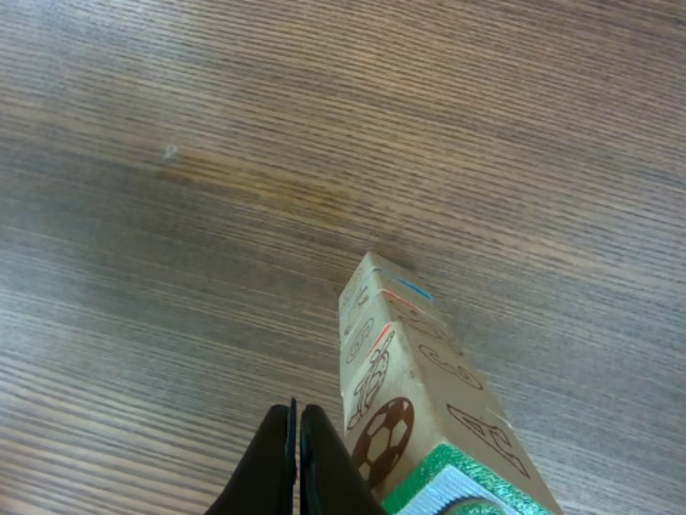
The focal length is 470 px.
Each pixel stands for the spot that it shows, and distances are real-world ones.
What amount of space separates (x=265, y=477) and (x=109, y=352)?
210 mm

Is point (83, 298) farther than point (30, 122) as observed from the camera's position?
Yes

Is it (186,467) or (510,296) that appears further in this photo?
(186,467)

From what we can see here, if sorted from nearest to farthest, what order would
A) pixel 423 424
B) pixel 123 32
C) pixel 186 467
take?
pixel 423 424, pixel 123 32, pixel 186 467

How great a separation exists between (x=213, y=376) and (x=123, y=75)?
0.513 feet

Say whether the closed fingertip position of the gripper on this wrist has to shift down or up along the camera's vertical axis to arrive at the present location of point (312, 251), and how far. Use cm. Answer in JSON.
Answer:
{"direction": "up", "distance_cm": 3.8}

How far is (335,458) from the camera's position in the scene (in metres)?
0.069

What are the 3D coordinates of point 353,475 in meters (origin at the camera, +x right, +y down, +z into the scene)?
(0.001, 0.030, 0.065)

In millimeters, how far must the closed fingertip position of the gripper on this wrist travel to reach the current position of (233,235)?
144

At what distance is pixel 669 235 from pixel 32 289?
315 mm

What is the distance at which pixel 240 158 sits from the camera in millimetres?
215

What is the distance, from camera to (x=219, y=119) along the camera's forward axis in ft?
0.691

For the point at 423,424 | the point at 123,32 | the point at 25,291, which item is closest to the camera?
the point at 423,424

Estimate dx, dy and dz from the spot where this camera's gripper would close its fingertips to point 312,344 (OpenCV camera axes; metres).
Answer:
(-0.007, 0.010, 0.144)

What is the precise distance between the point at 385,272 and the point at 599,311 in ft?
0.377

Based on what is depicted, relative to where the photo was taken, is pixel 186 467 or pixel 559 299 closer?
pixel 559 299

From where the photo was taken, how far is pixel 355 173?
0.716 ft

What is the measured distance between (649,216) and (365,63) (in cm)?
14.8

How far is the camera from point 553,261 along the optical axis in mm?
230

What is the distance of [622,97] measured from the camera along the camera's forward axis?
8.39 inches

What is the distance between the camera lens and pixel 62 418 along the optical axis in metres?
0.247

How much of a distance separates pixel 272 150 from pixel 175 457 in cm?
17.8

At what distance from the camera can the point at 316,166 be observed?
0.217 meters

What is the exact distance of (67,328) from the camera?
0.767ft

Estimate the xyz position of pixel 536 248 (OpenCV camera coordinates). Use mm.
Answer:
(91, -4, 228)

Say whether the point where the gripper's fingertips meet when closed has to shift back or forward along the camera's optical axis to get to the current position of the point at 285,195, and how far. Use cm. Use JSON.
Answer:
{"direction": "forward", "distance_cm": 12.5}

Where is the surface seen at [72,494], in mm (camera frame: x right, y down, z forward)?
(-161, 141, 259)
